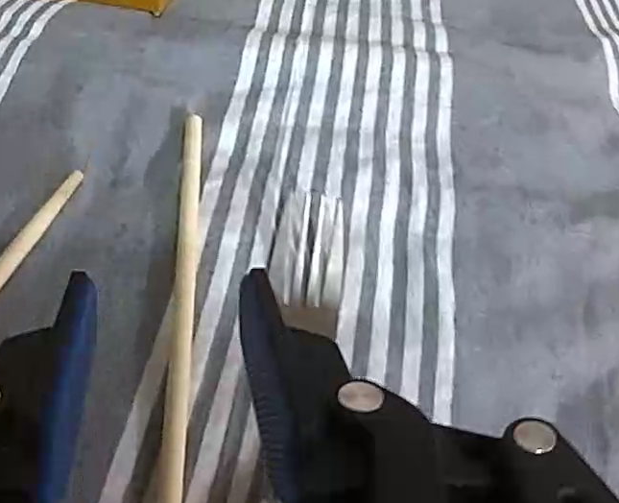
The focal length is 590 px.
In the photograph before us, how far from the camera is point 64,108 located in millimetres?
207

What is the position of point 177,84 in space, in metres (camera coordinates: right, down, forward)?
(-0.052, -0.066, 0.223)

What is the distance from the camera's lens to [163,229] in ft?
0.616

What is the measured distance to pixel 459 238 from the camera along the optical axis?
201mm

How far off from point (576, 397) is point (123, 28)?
230 millimetres

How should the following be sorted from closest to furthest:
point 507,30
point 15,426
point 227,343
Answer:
point 15,426 < point 227,343 < point 507,30

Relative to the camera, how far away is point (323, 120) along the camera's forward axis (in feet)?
0.731

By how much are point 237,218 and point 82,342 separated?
9.8cm

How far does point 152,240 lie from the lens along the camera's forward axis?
184mm

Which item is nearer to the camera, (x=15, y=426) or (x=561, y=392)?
(x=15, y=426)

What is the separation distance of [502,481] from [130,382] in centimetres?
11.2

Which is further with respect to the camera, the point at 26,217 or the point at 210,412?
the point at 26,217

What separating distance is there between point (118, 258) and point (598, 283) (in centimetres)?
16.6

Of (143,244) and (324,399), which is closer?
(324,399)

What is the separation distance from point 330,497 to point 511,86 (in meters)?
0.217

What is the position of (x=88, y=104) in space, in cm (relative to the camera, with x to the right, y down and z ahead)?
(-8.4, -5.6, 20.9)

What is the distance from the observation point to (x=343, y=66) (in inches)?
9.47

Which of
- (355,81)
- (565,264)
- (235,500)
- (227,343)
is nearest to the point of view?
(235,500)

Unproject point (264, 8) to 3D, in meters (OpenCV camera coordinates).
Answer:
(-0.019, -0.113, 0.260)

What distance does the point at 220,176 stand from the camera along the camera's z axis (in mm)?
202

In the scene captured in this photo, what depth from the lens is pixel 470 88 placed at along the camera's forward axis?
0.794 feet

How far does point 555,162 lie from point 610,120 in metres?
0.050

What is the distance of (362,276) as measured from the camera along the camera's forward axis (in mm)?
189
